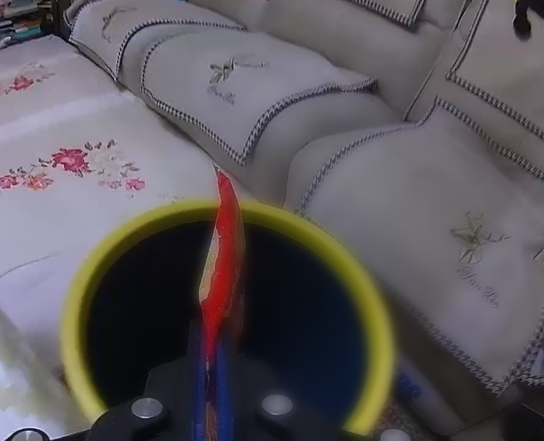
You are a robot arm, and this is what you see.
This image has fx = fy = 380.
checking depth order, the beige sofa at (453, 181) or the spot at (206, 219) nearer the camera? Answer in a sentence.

The spot at (206, 219) sits closer.

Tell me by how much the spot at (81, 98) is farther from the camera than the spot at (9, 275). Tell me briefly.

Just about 60.6 cm.

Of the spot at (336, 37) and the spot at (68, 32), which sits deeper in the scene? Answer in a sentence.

The spot at (68, 32) is the more distant one.

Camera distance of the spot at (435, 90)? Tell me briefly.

Roughly 112.2 cm.

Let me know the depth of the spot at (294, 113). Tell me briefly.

About 95.5 cm.

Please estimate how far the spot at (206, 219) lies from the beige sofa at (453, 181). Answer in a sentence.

It comes to 73.9 cm.

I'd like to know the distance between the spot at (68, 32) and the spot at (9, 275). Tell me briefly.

156.8 cm or so.

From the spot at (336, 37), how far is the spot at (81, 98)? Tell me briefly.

Best guess: 102.6 cm.

